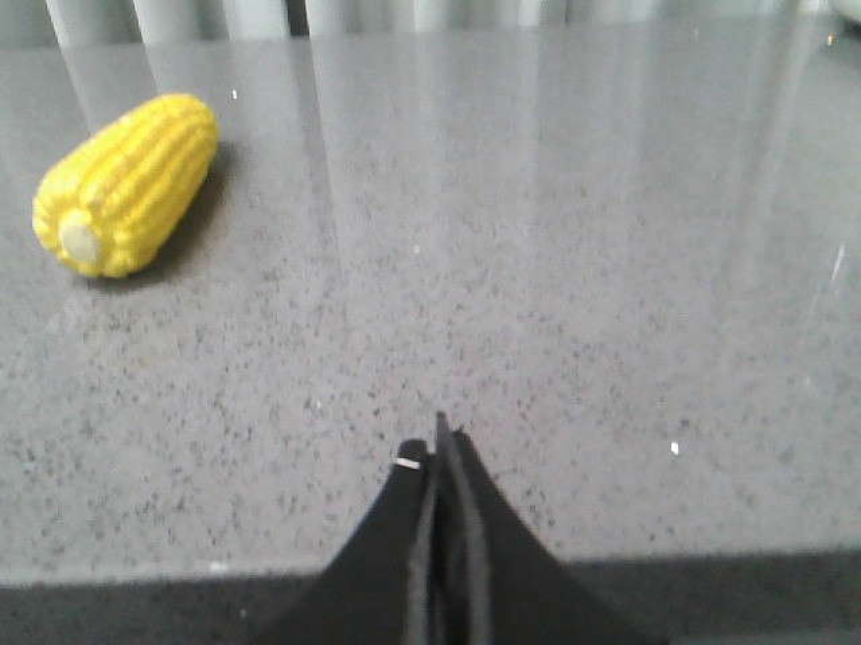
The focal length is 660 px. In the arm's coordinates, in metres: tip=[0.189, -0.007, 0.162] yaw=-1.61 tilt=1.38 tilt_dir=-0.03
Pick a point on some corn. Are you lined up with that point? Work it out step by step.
Corn: at (109, 204)
Spot straight below the gripper: below the picture
Offset right in the picture ≈ -0.130 m
Offset up in the picture ≈ 0.165 m
Picture right, in the arm's axes = (cos(yaw), sin(yaw)) = (cos(-1.61), sin(-1.61)) = (-0.039, -0.999)
Picture up, in the arm's axes = (-sin(yaw), cos(yaw)) = (0.999, -0.039)
Move = offset right × picture right + offset up × picture up = -0.130 × (-0.039, -0.999) + 0.165 × (0.999, -0.039) = (0.170, 0.123) m
Goal = tip + move = (0.189, -0.007) + (0.170, 0.123) = (0.359, 0.116) m
Distance to move = √(0.170² + 0.123²) = 0.210 m
Lined up (within 0.02 m)? 0.210 ≥ 0.02, so no
